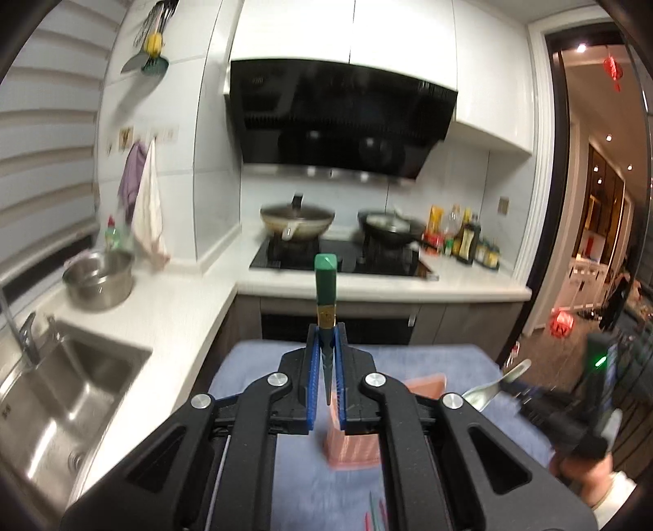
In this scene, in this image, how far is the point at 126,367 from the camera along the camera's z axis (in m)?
0.375

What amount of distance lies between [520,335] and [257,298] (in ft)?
8.178

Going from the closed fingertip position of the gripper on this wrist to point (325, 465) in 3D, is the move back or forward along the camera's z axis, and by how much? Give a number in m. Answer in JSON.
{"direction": "forward", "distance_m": 0.189}

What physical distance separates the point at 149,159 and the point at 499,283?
4.932 ft

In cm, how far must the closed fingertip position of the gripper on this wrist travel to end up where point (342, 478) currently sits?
35.1

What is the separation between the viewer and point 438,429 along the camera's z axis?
5.9 cm

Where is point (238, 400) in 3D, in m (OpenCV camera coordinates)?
(-0.028, 0.043, 0.068)

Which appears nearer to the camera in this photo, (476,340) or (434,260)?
(476,340)

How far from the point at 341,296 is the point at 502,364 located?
114.2 cm

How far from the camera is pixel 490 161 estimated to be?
4.002 feet

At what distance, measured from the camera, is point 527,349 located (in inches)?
66.50

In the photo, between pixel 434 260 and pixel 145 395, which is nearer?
pixel 145 395

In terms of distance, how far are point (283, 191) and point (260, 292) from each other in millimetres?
653

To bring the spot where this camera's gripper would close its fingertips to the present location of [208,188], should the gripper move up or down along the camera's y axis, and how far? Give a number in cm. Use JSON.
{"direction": "up", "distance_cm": 30.9}

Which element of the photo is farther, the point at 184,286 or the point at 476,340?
the point at 476,340

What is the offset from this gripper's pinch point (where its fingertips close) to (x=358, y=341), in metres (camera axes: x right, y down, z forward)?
(0.124, 0.260, 0.811)

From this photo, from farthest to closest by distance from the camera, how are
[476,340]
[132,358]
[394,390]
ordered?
[476,340] > [132,358] > [394,390]

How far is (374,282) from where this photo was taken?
35.43 inches

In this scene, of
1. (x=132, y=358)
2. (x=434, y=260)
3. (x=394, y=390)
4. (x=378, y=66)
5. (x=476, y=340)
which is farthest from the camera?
(x=434, y=260)

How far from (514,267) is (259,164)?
1.415 m

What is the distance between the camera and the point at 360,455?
0.988 ft

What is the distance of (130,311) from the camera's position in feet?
1.774

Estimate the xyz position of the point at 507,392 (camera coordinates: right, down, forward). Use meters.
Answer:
(0.211, 0.148, 0.208)

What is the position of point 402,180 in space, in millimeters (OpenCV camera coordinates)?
(394, -440, 1217)

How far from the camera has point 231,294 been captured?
743 mm

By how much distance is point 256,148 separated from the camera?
1.054 m

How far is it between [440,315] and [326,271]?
0.971 meters
